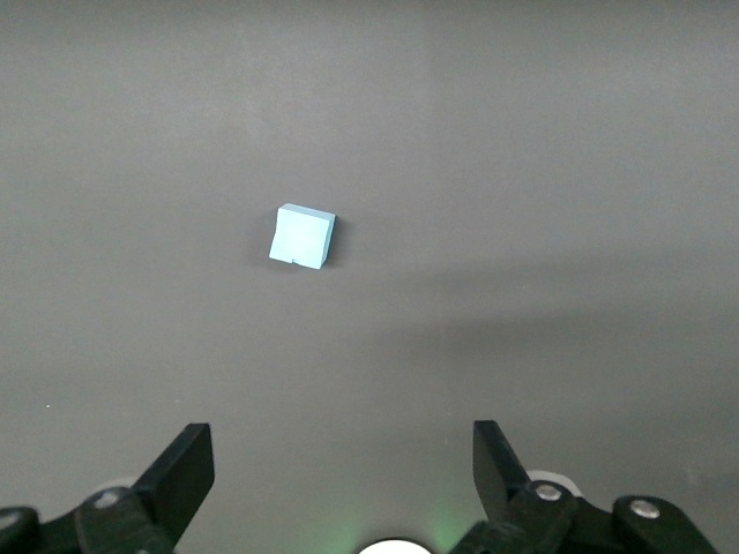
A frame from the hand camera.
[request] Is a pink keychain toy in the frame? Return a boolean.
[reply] False
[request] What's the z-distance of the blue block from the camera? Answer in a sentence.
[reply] In camera coordinates, the blue block has a depth of 51.9 centimeters.
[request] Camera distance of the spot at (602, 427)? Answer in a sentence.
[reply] The spot at (602, 427) appears at a camera distance of 63.9 centimeters.
